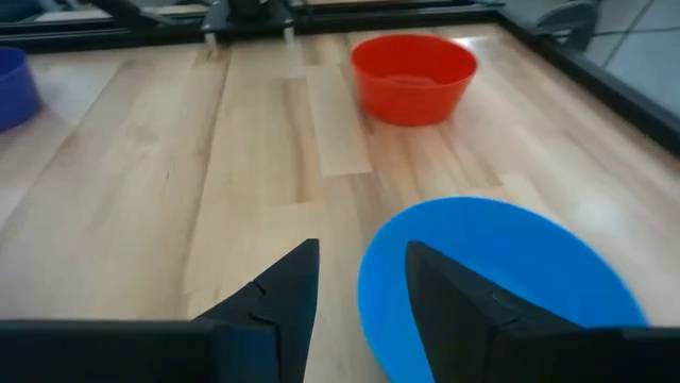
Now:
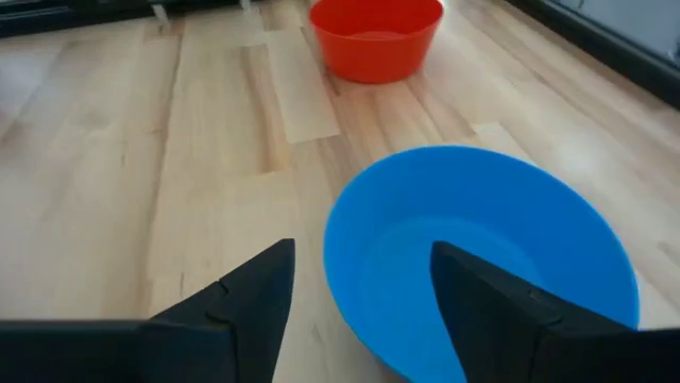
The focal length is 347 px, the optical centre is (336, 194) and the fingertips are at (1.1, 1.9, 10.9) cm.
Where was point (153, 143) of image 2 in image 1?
[196, 163]
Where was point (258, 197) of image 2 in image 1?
[291, 225]
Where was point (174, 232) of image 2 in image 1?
[212, 250]
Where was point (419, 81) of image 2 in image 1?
[449, 127]
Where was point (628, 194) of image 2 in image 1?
[650, 256]
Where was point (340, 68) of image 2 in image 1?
[375, 109]
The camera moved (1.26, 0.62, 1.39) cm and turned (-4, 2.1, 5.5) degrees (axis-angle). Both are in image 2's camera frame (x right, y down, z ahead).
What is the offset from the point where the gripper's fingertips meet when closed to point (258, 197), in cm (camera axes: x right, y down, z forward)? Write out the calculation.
Match in image 1: (291, 225)
Lens distortion: small
Without the rotation = (291, 225) rotated by (4, -2.1, -5.5) degrees = (280, 206)
Shift in x = 280 - 258 = 22 px
Pixels from centre = 280 - 336 = -56 px
Depth = (focal length * move right - pixels from centre * move ahead) / shift = (347 * 1.26 - (-56) * 1.39) / 22 = (437.22 - (-77.84)) / 22 = 515.06 / 22 = 23.4 cm
Right of the camera = (x - centre x) * depth / focal length = (258 - 336) * 23.4 / 347 = -5.3 cm
Down from the camera = (y - centre y) * depth / focal length = (197 - 194) * 23.4 / 347 = 0.2 cm
Offset = (right, down, depth) - fingertips = (-5.3, 0.2, 23.4) - (1.1, 1.9, 10.9) = (-6.4, -1.7, 12.5) cm
Between the fingers? no
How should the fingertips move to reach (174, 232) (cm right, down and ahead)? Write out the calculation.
Match in image 1: (212, 250)
Lens distortion: small
Without the rotation = (212, 250) rotated by (4, -2.1, -5.5) degrees = (204, 238)
Shift in x = 204 - 174 = 30 px
Pixels from centre = 204 - 336 = -132 px
Depth = (focal length * move right - pixels from centre * move ahead) / shift = (347 * 1.26 - (-132) * 1.39) / 30 = (437.22 - (-183.48)) / 30 = 620.7 / 30 = 20.7 cm
Right of the camera = (x - centre x) * depth / focal length = (174 - 336) * 20.7 / 347 = -9.7 cm
Down from the camera = (y - centre y) * depth / focal length = (232 - 194) * 20.7 / 347 = 2.3 cm
Offset = (right, down, depth) - fingertips = (-9.7, 2.3, 20.7) - (1.1, 1.9, 10.9) = (-10.8, 0.4, 9.8) cm
Between the fingers? no
